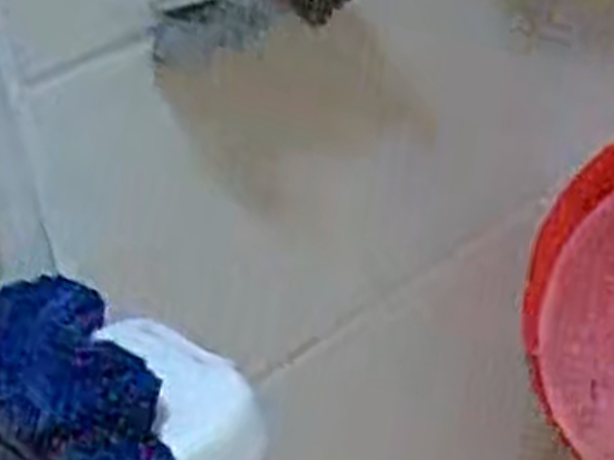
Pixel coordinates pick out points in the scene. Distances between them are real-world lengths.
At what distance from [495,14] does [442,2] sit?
0.04 meters

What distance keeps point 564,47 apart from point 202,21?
0.31 meters

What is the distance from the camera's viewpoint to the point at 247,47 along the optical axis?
1044 mm

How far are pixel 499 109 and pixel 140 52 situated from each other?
0.30m

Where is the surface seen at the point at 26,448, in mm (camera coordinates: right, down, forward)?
(-144, 113, 682)

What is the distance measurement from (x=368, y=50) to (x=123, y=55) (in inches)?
8.21

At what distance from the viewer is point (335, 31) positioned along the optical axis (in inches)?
41.30

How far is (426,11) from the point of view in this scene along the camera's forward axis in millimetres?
1035

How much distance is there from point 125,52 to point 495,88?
1.009ft

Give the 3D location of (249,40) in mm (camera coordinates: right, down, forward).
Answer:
(-44, -147, 1032)

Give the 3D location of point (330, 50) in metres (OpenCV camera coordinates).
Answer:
(0.019, -0.144, 1.063)

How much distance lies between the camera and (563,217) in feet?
3.32

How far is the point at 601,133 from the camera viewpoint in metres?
1.14

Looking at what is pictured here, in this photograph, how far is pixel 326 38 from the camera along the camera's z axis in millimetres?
1052

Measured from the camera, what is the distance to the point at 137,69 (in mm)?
992

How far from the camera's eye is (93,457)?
2.302 ft

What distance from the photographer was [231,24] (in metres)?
1.00

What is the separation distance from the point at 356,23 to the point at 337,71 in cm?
6.1
